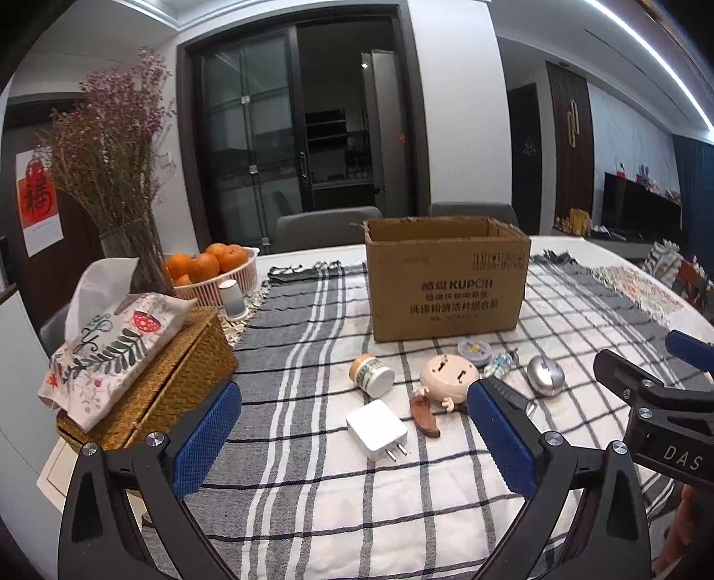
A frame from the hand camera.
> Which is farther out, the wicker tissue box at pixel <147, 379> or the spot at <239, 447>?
spot at <239, 447>
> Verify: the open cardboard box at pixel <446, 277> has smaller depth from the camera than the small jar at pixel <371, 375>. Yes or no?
no
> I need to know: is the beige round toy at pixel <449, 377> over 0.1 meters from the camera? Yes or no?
yes
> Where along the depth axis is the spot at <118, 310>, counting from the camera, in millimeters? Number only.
225
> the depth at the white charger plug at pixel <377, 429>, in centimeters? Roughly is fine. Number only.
24
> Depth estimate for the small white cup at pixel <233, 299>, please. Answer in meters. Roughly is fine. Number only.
0.49
